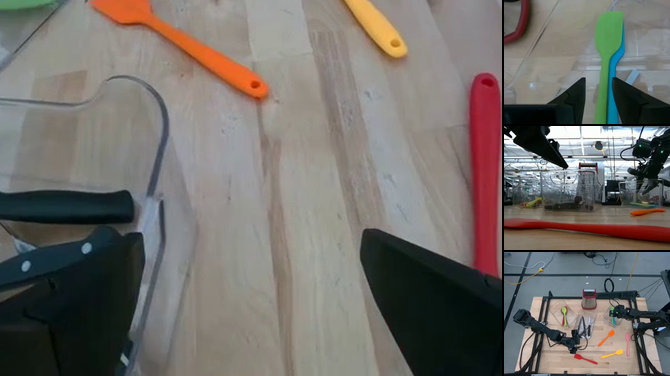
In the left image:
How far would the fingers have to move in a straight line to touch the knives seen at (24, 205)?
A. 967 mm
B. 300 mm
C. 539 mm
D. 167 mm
D
